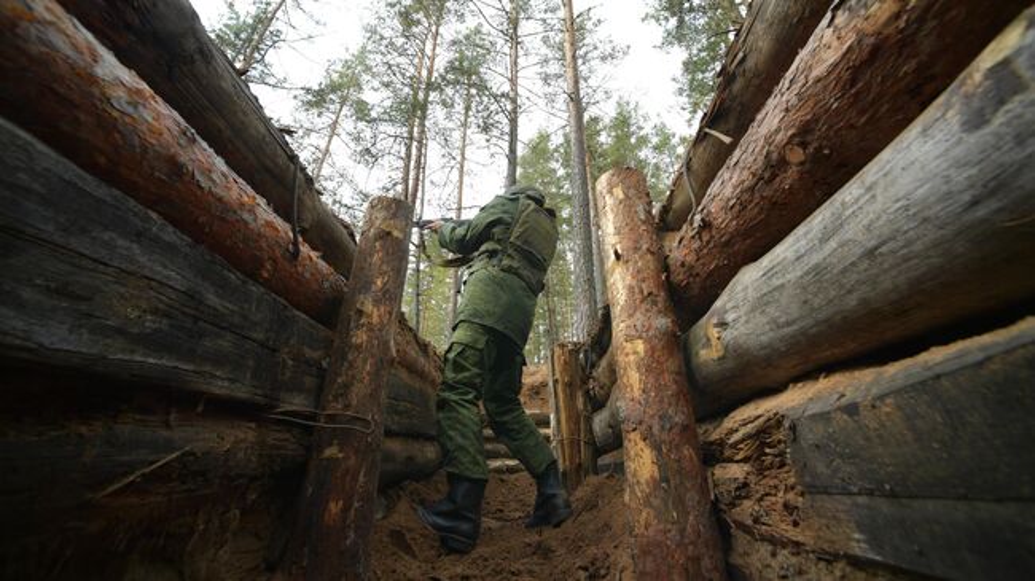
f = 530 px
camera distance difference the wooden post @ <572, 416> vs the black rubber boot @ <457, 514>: 0.88 meters
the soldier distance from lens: 2.70 meters
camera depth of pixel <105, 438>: 1.18 meters
